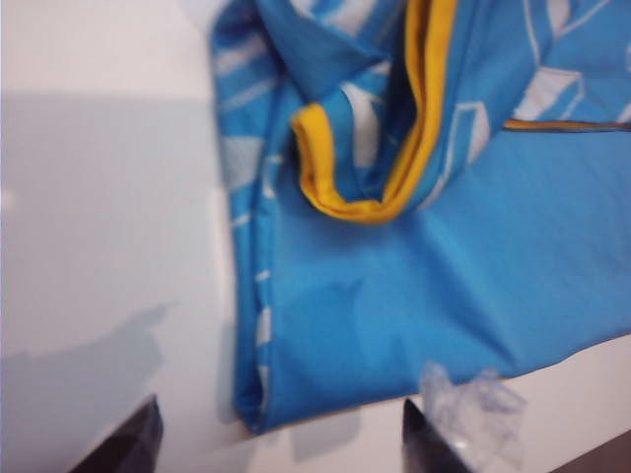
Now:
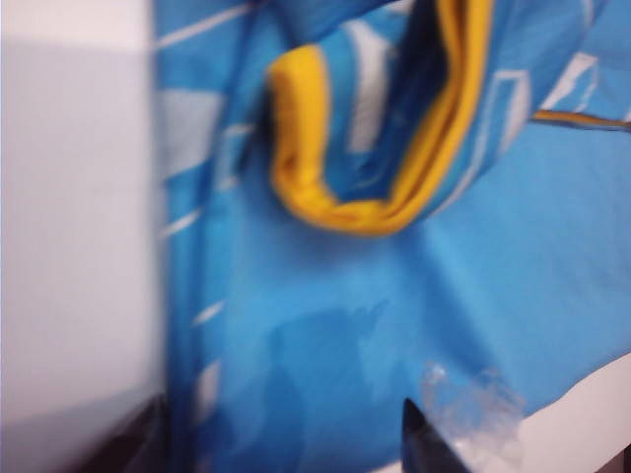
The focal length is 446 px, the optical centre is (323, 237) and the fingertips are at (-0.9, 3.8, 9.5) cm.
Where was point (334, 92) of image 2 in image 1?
[335, 130]
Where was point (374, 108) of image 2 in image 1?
[369, 138]
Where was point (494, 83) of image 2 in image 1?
[456, 113]
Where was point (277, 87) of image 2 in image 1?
[295, 131]
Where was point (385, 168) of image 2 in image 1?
[384, 175]
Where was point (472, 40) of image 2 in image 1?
[430, 89]
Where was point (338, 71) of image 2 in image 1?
[338, 116]
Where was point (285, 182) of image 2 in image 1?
[308, 191]
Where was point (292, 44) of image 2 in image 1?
[305, 102]
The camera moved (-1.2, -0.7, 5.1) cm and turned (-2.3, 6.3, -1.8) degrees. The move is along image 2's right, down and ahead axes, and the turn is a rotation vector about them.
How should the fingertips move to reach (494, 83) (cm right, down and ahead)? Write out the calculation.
Same point in image 1: (456, 113)
Lens distortion: small
With the camera's turn undone = (456, 113) rotated by (2.3, -6.3, 1.8) degrees = (409, 101)
Shift in x = 409 - 494 = -85 px
Pixels from centre = 409 - 323 = 86 px
Depth = (focal length * move right - pixels from centre * move ahead) / shift = (446 * (-1.2) - 86 * 5.1) / (-85) = (-535.2 - 438.6) / (-85) = -973.8 / (-85) = 11.5 cm
Right of the camera = (x - centre x) * depth / focal length = (494 - 323) * 11.5 / 446 = 4.4 cm
Down from the camera = (y - centre y) * depth / focal length = (83 - 237) * 11.5 / 446 = -4.0 cm
Offset = (right, down, depth) - fingertips = (4.4, -4.0, 11.5) - (-0.9, 3.8, 9.5) = (5.3, -7.8, 2.0) cm
If I closed now, would that point be between the fingertips? no
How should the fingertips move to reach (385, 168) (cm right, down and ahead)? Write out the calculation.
Same point in image 1: (384, 175)
Lens distortion: small
With the camera's turn undone = (384, 175) rotated by (2.3, -6.3, 1.8) degrees = (337, 158)
Shift in x = 337 - 385 = -48 px
Pixels from centre = 337 - 323 = 14 px
Depth = (focal length * move right - pixels from centre * move ahead) / shift = (446 * (-1.2) - 14 * 5.1) / (-48) = (-535.2 - 71.4) / (-48) = -606.6 / (-48) = 12.6 cm
Right of the camera = (x - centre x) * depth / focal length = (385 - 323) * 12.6 / 446 = 1.8 cm
Down from the camera = (y - centre y) * depth / focal length = (168 - 237) * 12.6 / 446 = -1.9 cm
Offset = (right, down, depth) - fingertips = (1.8, -1.9, 12.6) - (-0.9, 3.8, 9.5) = (2.7, -5.7, 3.1) cm
If I closed now, would that point be between the fingertips? no
